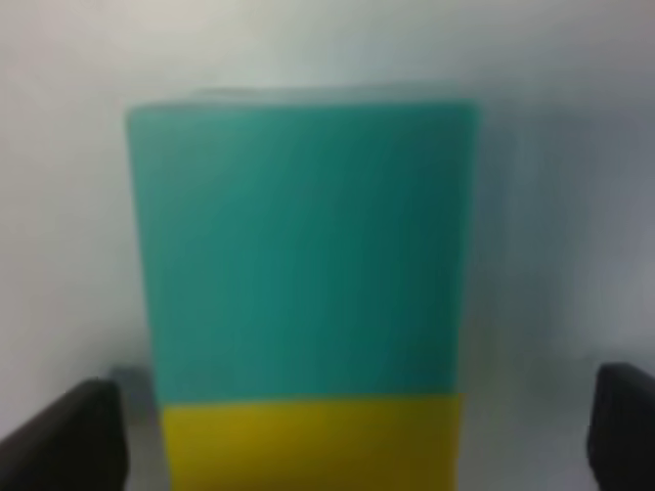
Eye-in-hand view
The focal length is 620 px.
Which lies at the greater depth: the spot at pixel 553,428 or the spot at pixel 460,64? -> The spot at pixel 553,428 is more distant.
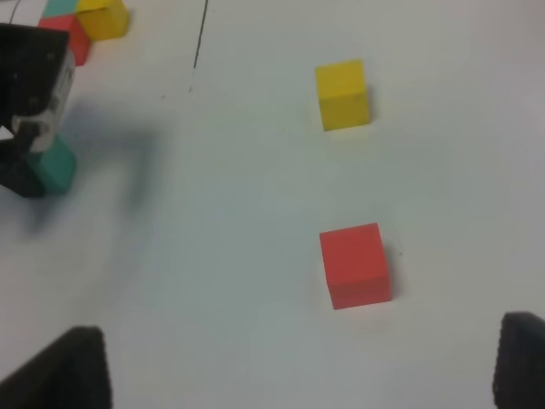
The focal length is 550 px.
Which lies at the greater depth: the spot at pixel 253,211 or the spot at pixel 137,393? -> The spot at pixel 253,211 is more distant.
